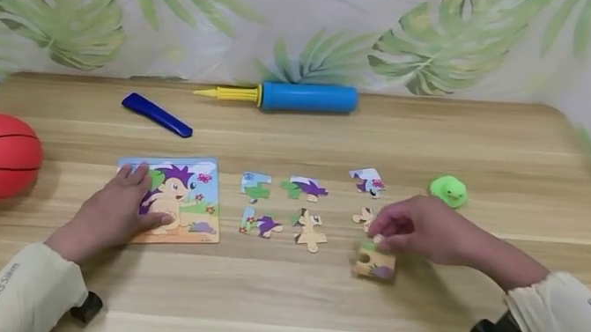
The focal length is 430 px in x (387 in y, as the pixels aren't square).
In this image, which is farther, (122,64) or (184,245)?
(122,64)

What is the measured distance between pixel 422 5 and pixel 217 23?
0.310 metres

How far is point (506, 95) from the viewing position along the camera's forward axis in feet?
3.082

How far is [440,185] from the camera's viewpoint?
669 millimetres

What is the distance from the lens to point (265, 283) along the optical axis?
1.798 ft

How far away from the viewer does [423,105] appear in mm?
797

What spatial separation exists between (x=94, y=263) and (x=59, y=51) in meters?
0.386

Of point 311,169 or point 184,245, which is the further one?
point 311,169

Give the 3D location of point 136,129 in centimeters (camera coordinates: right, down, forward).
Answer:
(-25.4, -6.3, 65.3)

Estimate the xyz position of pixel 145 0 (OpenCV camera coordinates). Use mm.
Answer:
(-216, -268, 573)

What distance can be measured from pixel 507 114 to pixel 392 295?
1.421 feet

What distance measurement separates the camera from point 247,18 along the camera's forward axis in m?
0.641

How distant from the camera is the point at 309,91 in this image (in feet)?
2.366

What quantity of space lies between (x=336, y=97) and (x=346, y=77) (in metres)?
0.058

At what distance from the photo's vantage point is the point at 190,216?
57.9cm

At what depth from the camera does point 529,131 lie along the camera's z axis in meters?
0.790

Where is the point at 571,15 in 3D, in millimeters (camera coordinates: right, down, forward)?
(400, -250, 686)

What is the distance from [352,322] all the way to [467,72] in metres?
0.489

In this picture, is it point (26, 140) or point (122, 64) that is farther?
point (122, 64)

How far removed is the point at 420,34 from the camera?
702mm

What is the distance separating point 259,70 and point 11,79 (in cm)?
44.6
